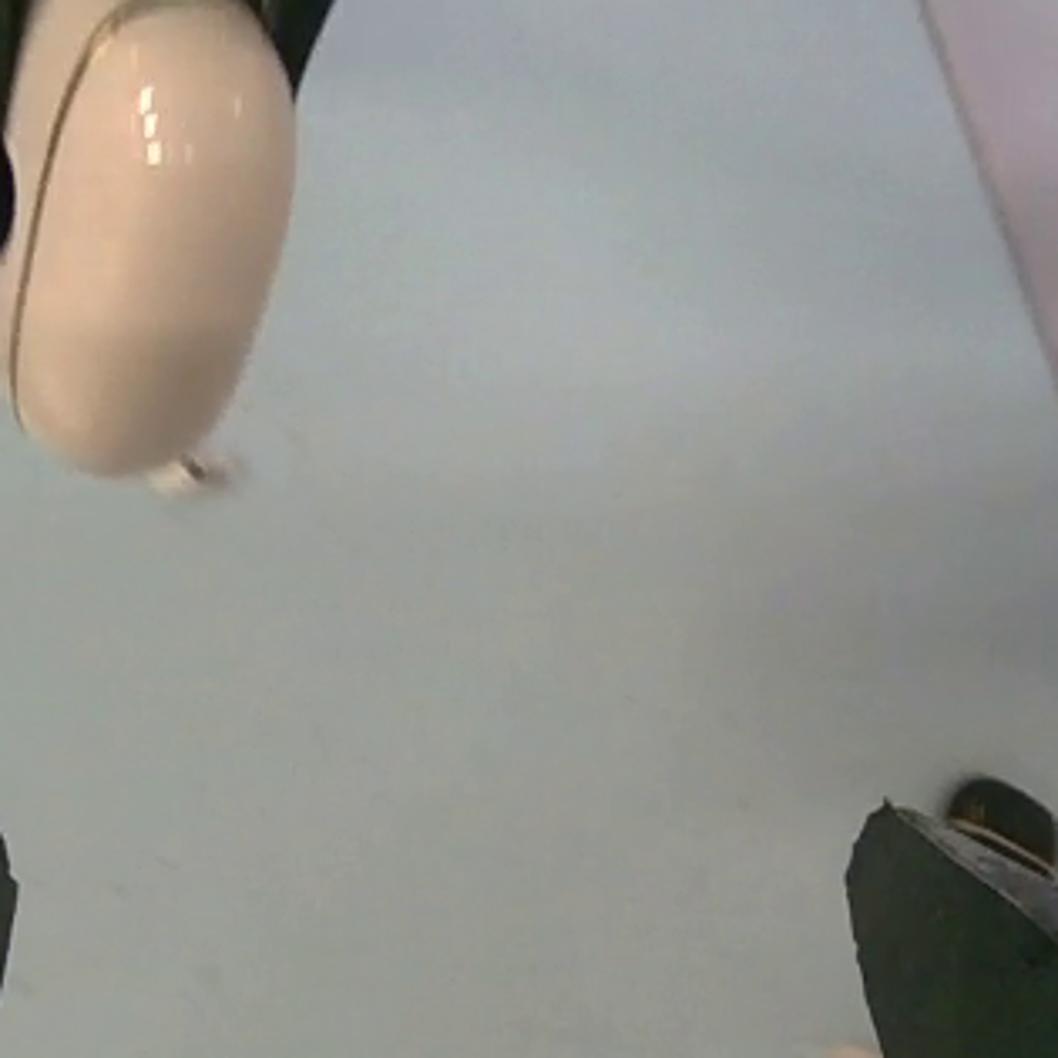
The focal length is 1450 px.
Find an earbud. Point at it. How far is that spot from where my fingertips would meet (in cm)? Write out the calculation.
Where the fingertips would meet: pixel (430, 841), depth ≈ 14.9 cm
Earbud: pixel (152, 99), depth ≈ 13.1 cm
Forward = object depth − fingertip depth = 13.1 − 14.9 = -1.8 cm
Right of the fingertips ≈ -2.5 cm
Down from the fingertips ≈ -7.0 cm
Straight-line distance = √(forward² + right² + down²) = √((-1.8)² + (-2.5)² + (-7.0)²) = 7.6 cm
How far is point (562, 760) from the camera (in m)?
0.52
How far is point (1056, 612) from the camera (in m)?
0.65
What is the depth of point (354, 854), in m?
0.48
